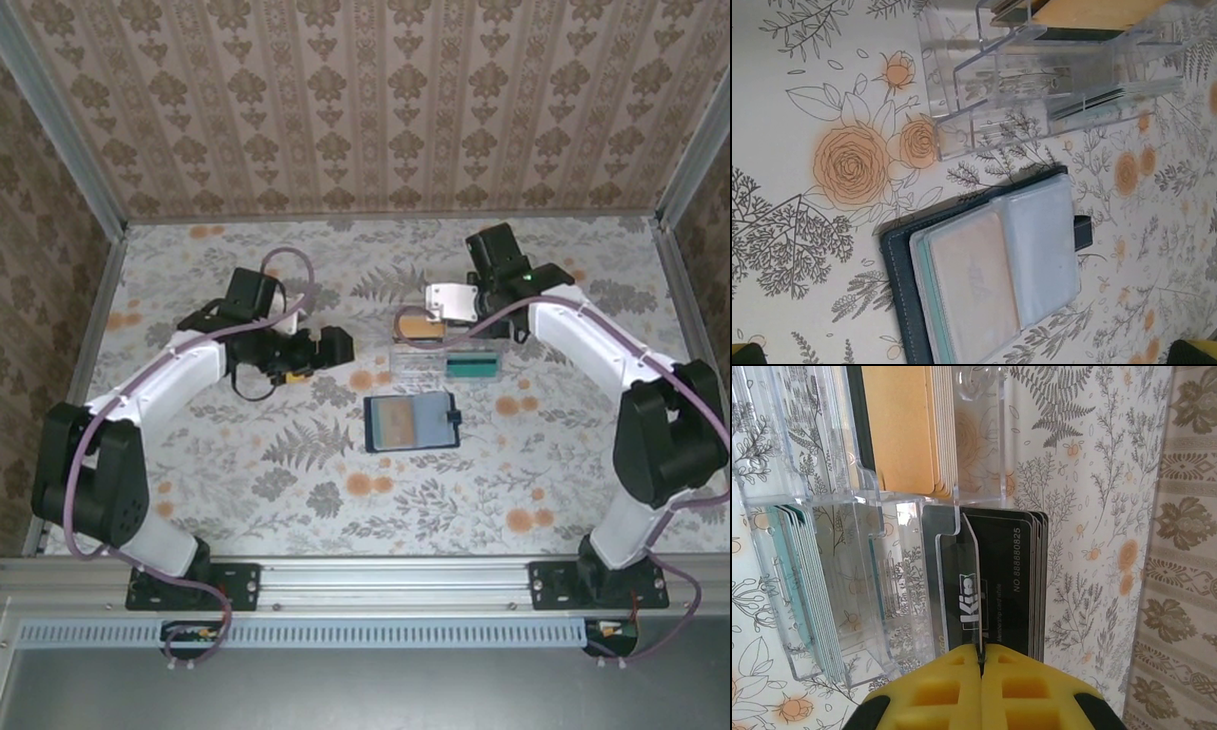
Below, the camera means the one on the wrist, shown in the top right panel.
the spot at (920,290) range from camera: 9in
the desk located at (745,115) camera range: 7in
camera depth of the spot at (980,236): 10in
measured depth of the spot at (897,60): 8in
